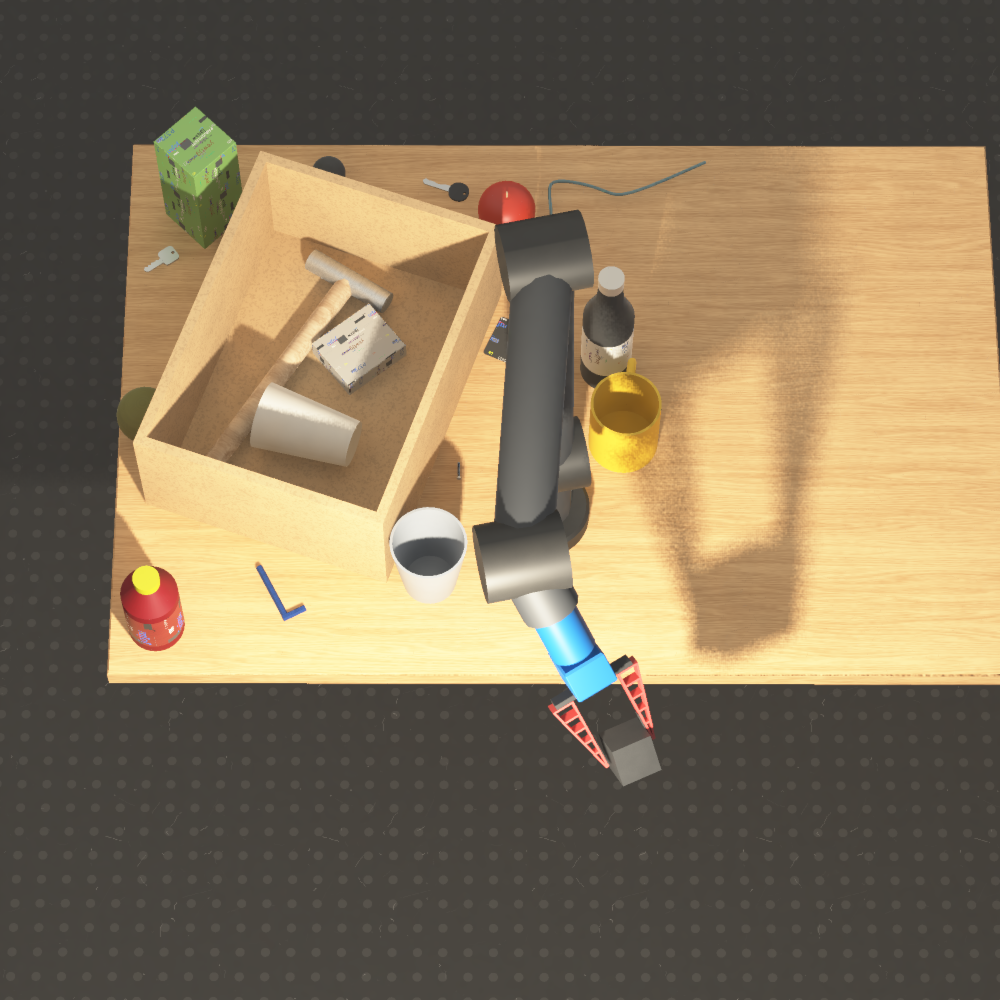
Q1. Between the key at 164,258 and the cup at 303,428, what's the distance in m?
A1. 0.32 m

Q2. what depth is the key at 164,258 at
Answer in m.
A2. 4.25 m

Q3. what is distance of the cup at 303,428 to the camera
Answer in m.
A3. 4.08 m

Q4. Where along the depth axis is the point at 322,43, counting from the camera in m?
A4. 5.23 m

